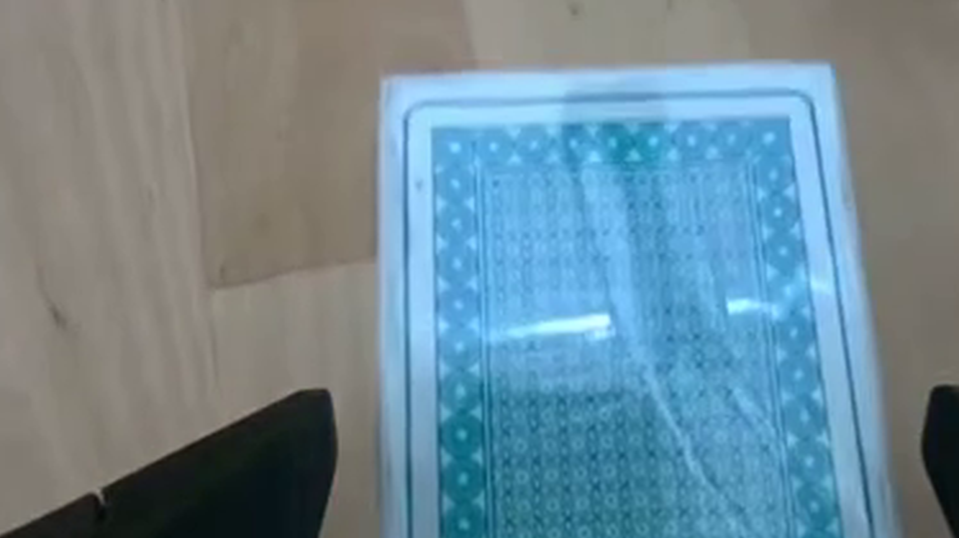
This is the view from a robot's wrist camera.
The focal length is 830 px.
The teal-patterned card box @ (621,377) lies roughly 1.6 centimetres from the fingertips.
